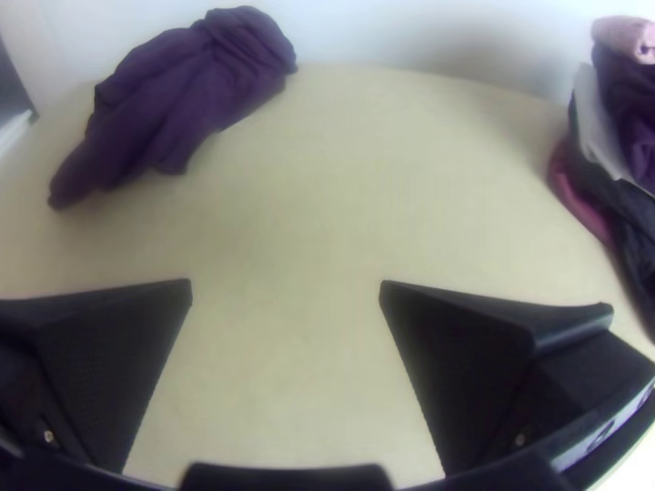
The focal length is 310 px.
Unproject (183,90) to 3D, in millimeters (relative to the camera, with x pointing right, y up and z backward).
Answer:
(-157, 169, -287)

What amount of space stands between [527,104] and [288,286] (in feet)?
1.257

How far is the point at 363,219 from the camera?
0.232 metres

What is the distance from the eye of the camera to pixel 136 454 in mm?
133

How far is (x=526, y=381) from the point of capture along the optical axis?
47 mm

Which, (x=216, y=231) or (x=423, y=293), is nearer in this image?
(x=423, y=293)

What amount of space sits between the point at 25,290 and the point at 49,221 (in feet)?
0.311

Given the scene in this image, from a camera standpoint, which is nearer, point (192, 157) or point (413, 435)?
point (413, 435)

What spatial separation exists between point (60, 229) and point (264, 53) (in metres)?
0.324

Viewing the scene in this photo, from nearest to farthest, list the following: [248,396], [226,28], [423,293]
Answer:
[423,293], [248,396], [226,28]

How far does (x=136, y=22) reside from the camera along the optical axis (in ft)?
1.618

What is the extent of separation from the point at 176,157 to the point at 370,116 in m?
0.204

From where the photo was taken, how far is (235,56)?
1.063 ft

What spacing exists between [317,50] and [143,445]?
0.618 meters

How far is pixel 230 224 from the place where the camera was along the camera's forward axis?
23.7 cm

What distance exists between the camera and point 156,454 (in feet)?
0.443

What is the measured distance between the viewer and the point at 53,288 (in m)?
0.201

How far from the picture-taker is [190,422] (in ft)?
0.492

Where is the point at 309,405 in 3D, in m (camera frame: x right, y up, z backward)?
(-0.007, -0.089, -0.158)

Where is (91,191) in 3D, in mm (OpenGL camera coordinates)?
(-263, 54, -273)

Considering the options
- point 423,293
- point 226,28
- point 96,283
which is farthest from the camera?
point 226,28

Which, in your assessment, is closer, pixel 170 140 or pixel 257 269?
pixel 257 269

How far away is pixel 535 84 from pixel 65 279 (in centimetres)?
72.7
